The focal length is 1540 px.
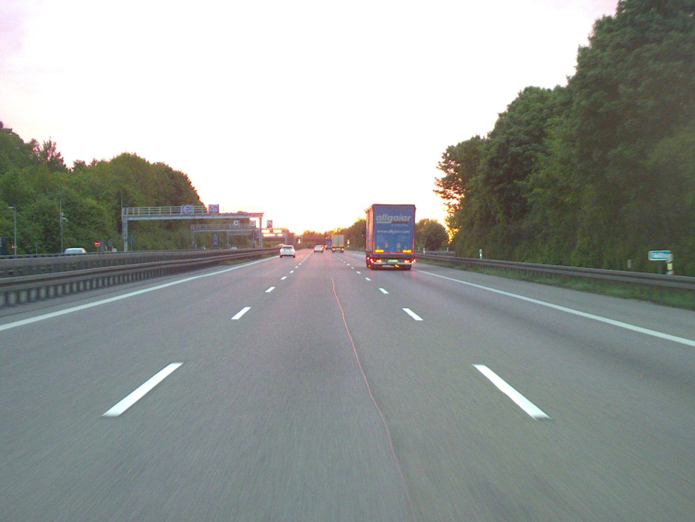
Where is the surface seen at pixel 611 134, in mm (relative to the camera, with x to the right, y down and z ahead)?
(10954, -5196, 63886)

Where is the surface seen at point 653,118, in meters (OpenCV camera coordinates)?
(12.11, -5.58, 61.00)

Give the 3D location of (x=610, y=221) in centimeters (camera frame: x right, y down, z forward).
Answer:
(1289, -195, 7579)

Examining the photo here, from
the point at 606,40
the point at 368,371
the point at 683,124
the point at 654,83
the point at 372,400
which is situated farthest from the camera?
the point at 606,40

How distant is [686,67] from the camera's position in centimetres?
6011

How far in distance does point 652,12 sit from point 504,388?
1916 inches

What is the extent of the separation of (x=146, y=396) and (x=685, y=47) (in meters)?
48.6

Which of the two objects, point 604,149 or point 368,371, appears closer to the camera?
point 368,371

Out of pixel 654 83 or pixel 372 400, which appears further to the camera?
pixel 654 83

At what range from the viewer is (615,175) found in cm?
6624

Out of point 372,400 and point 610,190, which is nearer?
point 372,400

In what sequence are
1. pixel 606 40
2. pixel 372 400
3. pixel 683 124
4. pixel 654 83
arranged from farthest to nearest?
pixel 606 40 → pixel 683 124 → pixel 654 83 → pixel 372 400

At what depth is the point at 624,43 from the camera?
207 ft

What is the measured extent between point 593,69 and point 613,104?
1.94 m

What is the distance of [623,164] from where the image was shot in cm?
6449

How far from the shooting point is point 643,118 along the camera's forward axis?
62.1 meters

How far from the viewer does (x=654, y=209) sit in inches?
2462

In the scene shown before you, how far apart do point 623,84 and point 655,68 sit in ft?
4.77

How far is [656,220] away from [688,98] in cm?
500

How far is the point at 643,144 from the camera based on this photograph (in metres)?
61.9

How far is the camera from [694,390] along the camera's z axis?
54.6ft

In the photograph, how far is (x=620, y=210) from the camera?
72.3 meters

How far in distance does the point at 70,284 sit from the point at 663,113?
90.2 feet
